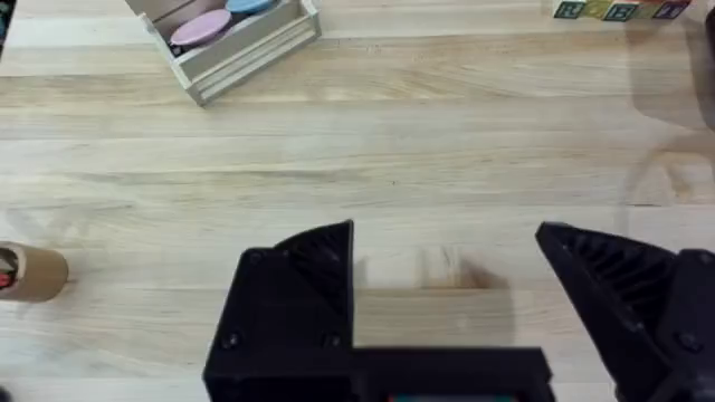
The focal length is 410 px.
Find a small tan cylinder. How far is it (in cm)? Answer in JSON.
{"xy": [40, 280], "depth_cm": 43.3}
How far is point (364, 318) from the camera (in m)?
0.43
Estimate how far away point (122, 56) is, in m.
0.55
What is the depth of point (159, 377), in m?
0.42
